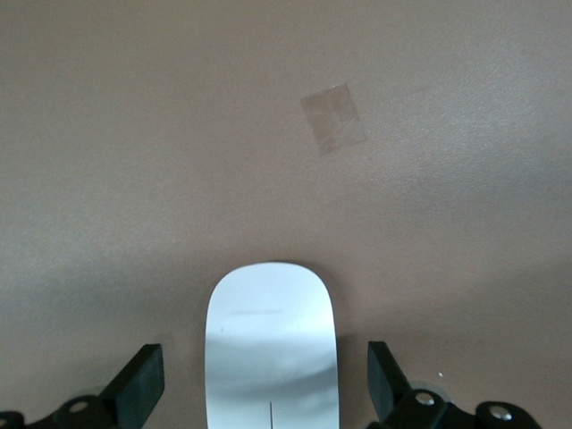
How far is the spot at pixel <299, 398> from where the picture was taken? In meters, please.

0.155

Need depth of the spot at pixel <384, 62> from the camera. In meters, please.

0.162

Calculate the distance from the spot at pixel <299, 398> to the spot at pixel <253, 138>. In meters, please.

0.122

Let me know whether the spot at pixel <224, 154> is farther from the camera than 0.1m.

Yes.

